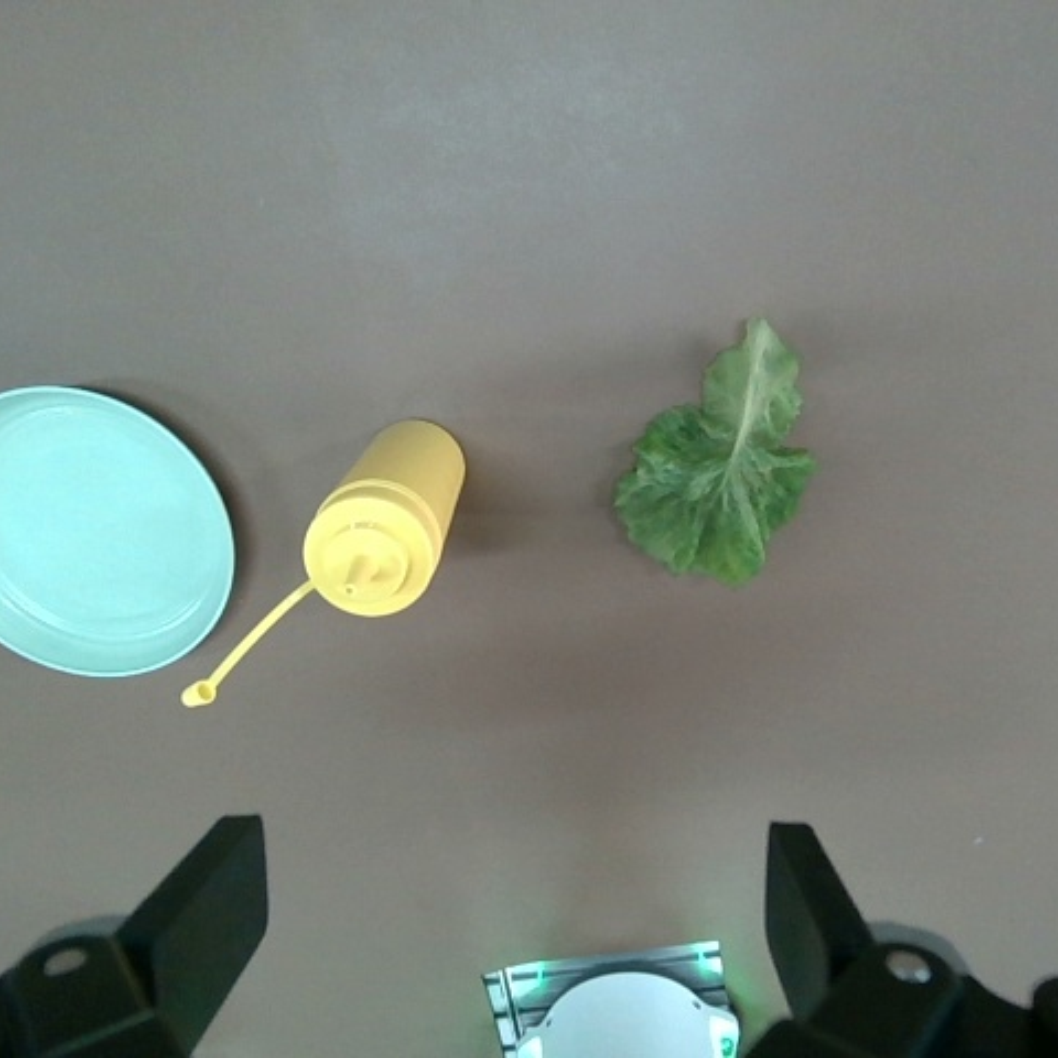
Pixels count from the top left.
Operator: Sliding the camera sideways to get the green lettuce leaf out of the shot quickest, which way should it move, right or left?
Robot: Left
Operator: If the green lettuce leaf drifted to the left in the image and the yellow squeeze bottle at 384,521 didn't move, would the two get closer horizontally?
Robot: Yes
